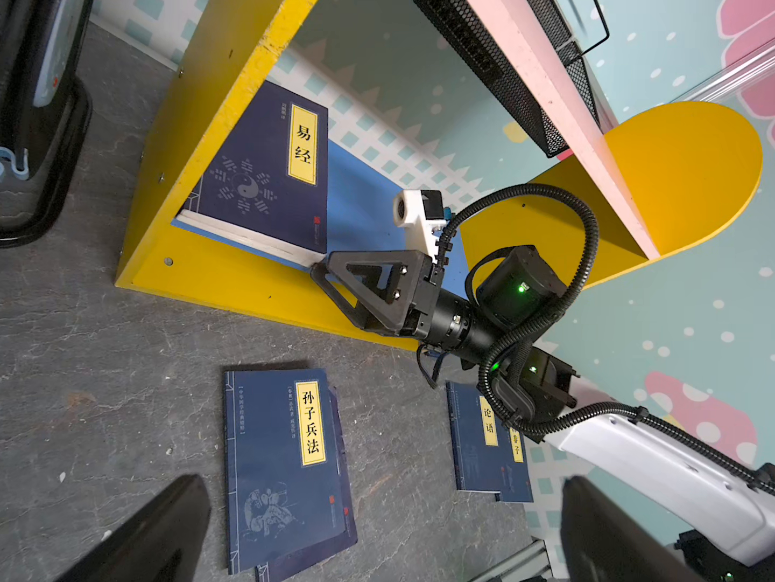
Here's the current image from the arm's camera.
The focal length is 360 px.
Give the lateral move that would center the gripper on the thin navy book @ (x=258, y=200). Tell me briefly.

4.4 inches left, approximately.

Estimate the camera's range to the thin navy book @ (x=258, y=200). Tell me briefly.

Approximately 13.2 inches.

